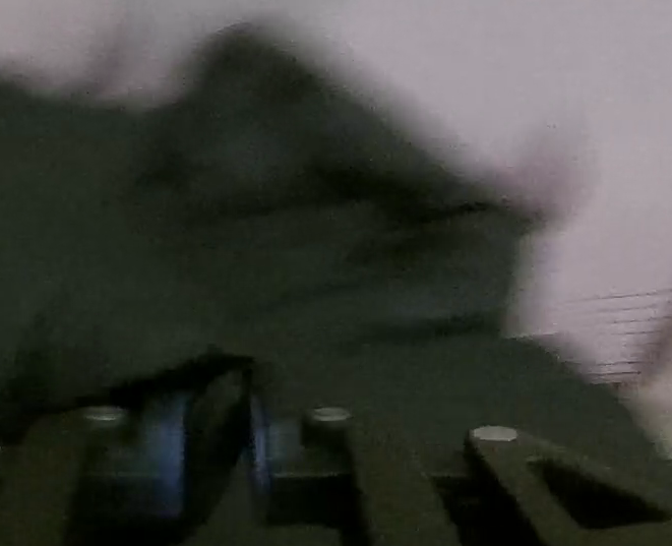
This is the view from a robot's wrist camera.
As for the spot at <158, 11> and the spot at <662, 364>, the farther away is the spot at <662, 364>.
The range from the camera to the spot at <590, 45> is 16.9 in.
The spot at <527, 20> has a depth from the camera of 16.9 in.
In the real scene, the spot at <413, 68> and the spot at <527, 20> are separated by 3.1 in, point to point.
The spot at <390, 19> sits 17.3 in from the camera.
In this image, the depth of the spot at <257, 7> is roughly 17.2 in.
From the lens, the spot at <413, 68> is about 17.9 in away.
